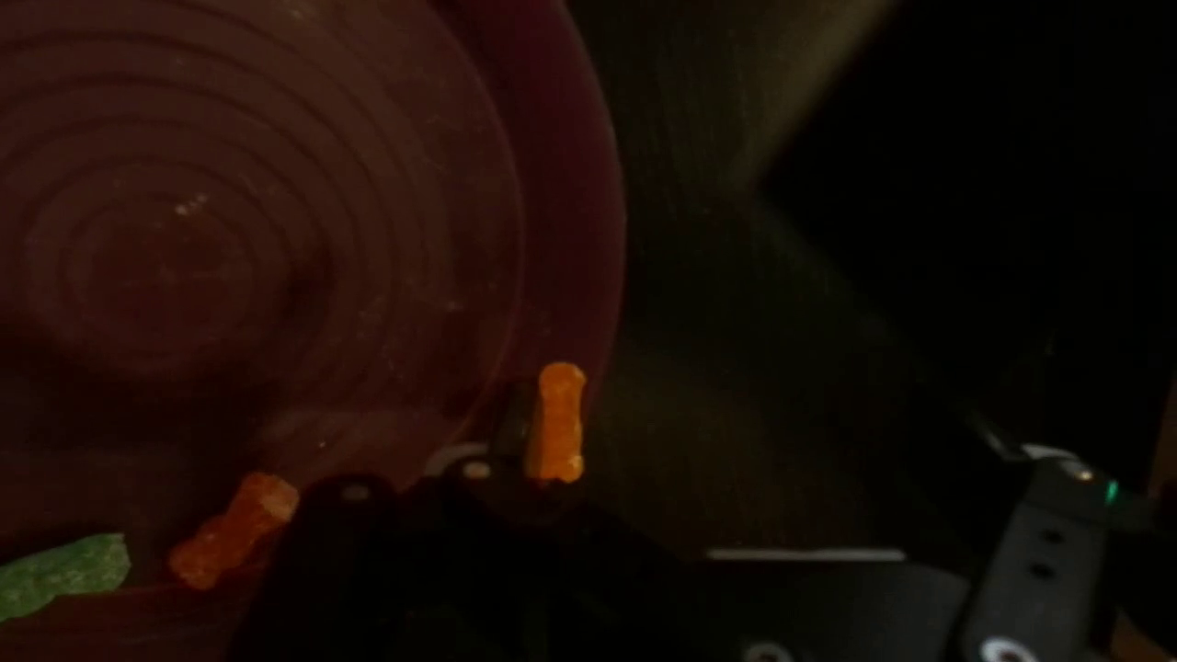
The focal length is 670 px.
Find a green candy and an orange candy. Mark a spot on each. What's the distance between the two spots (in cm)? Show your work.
Green candy: pixel (79, 568), depth ≈ 13.8 cm
Orange candy: pixel (259, 513), depth ≈ 15.1 cm
Difference in the image plane ≈ 3.1 cm
Depth difference = 15.1 - 13.8 = 1.3 cm
Total distance = √(difference in the image plane² + depth difference²) = √(3.1² + 1.3²) = 3.4 cm
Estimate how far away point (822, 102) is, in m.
0.195
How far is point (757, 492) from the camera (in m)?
0.242
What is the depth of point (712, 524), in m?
0.237
